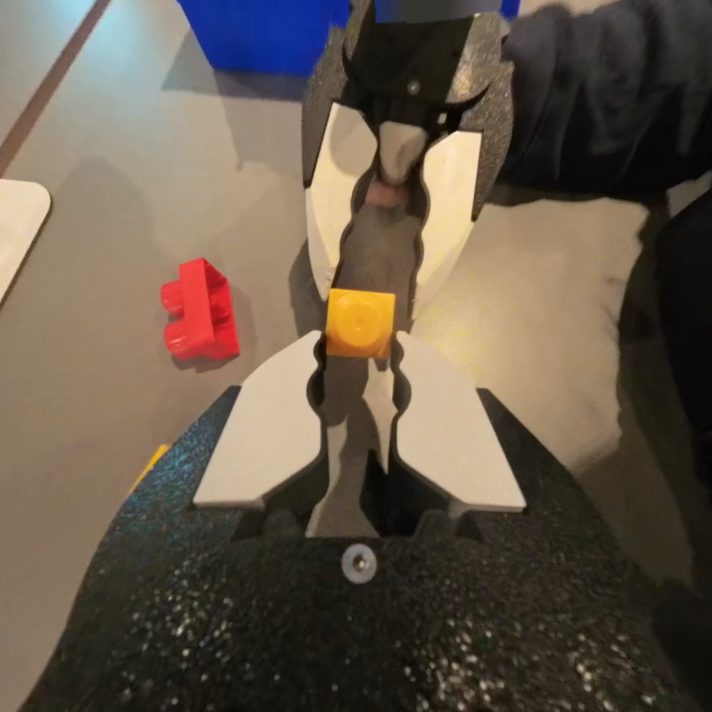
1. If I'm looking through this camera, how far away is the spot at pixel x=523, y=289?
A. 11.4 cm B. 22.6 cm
B.
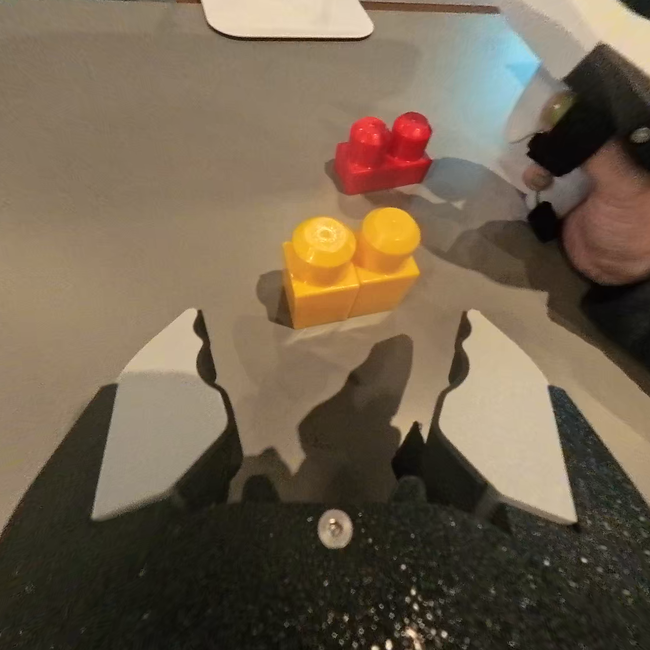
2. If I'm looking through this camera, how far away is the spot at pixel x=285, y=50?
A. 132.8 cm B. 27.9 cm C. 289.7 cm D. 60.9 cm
B.
